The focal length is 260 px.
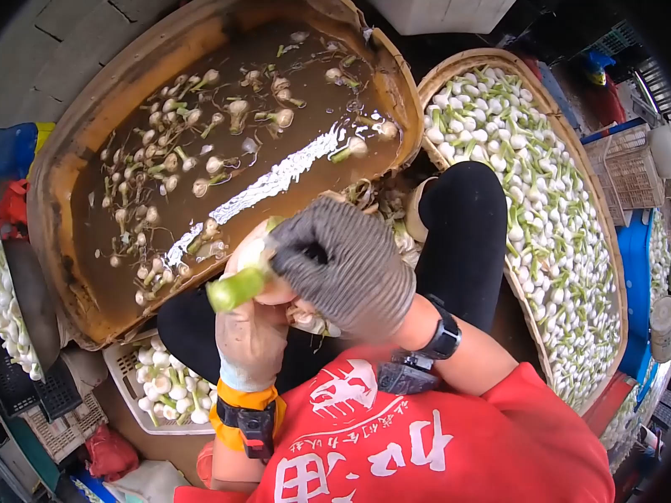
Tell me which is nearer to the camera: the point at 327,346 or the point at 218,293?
the point at 218,293

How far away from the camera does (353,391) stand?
269mm

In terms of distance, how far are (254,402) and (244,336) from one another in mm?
93

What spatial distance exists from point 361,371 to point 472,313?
7.92 inches

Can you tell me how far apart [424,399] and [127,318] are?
0.804m

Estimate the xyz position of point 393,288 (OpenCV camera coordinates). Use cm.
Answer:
(4.2, 2.6, 18.0)

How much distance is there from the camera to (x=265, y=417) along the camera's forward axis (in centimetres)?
21.1

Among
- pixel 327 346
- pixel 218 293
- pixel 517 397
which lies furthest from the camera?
pixel 327 346

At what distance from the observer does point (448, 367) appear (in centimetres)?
23.6

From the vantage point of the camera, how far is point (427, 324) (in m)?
0.209

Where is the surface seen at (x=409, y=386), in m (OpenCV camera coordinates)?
(0.072, 0.125, 0.214)

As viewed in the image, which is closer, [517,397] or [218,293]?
[218,293]

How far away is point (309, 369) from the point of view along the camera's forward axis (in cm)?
40.2

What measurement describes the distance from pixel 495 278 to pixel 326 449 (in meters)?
0.338

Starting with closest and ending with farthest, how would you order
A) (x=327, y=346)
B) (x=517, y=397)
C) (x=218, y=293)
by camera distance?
(x=218, y=293), (x=517, y=397), (x=327, y=346)

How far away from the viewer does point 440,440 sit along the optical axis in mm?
161

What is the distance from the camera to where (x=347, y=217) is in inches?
7.09

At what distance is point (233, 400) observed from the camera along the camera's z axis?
228 millimetres

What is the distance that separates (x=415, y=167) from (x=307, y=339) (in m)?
0.715

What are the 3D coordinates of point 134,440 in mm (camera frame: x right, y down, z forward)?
(-1100, 1034, 799)

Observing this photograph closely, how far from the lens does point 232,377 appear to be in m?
0.220

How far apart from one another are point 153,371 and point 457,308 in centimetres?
80.8
